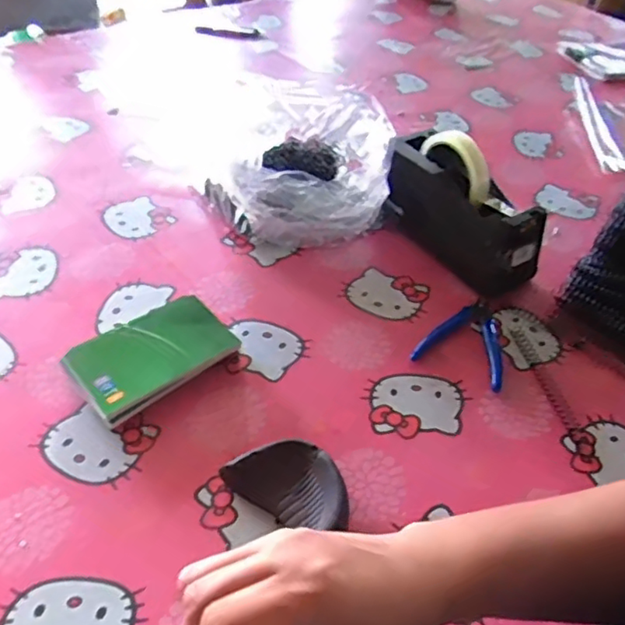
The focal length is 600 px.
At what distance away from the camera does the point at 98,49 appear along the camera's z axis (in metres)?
1.117

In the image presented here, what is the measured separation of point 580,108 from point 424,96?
25.2 cm

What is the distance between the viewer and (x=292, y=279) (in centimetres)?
65.4

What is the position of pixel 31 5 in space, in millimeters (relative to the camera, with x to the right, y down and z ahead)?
(-741, -812, 1645)

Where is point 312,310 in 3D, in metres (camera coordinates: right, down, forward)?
(0.000, -0.002, 0.618)

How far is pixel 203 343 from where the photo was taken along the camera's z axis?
1.770 feet

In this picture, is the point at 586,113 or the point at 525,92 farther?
the point at 525,92

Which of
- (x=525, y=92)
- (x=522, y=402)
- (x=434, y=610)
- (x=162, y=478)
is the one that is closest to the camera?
(x=434, y=610)

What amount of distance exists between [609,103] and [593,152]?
0.600 feet

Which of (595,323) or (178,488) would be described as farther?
(595,323)

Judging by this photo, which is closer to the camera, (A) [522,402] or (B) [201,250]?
(A) [522,402]

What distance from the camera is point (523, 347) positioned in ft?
1.944

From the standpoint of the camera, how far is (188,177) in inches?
30.53

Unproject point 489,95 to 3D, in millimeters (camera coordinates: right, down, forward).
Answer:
(295, -362, 1005)

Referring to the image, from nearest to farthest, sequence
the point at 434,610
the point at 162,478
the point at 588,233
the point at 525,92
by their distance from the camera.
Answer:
the point at 434,610 → the point at 162,478 → the point at 588,233 → the point at 525,92

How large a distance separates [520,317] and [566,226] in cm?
19.8

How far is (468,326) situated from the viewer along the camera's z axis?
612mm

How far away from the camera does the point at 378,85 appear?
39.90 inches

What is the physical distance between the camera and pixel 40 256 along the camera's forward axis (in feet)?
2.166

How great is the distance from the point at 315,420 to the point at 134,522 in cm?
16.5

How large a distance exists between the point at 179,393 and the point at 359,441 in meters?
0.165

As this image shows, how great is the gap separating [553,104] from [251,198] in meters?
0.617

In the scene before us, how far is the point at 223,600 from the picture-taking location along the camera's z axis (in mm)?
226
